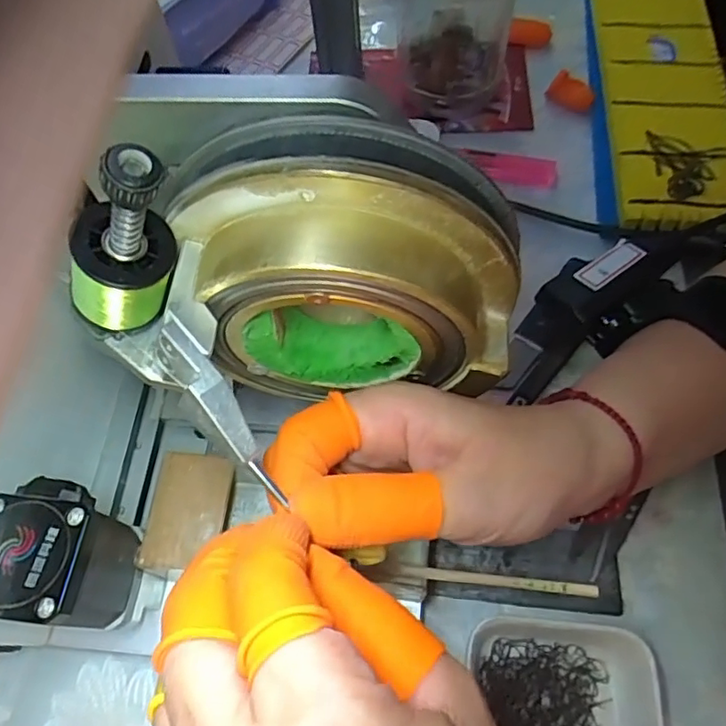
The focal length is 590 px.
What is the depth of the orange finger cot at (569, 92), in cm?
42.4
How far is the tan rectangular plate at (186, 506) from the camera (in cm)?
26.0
